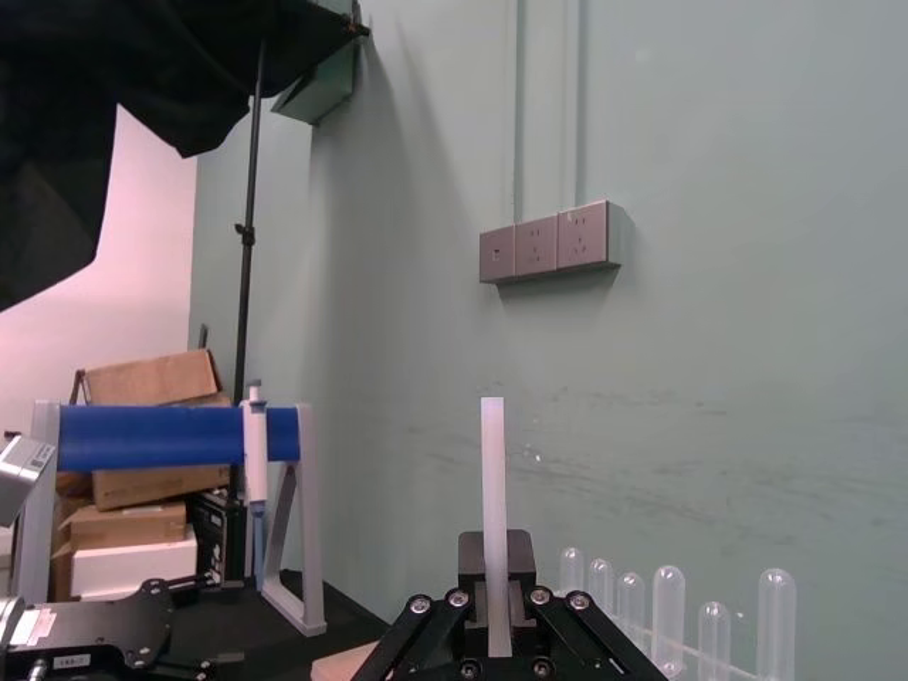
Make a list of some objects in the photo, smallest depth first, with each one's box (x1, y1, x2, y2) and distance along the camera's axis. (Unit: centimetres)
clear test tube: [756, 569, 796, 681], 24.2 cm
clear test tube: [698, 602, 731, 681], 25.4 cm
clear test tube: [651, 566, 685, 678], 27.1 cm
clear test tube: [617, 572, 646, 651], 29.1 cm
clear test tube: [587, 558, 614, 616], 31.2 cm
clear test tube: [559, 548, 586, 594], 32.9 cm
wall power socket: [558, 200, 617, 270], 80.0 cm
black cloth: [0, 0, 350, 311], 127.8 cm
white box: [71, 526, 197, 597], 157.4 cm
cardboard box: [64, 502, 186, 550], 159.7 cm
cardboard box: [71, 350, 231, 511], 176.7 cm

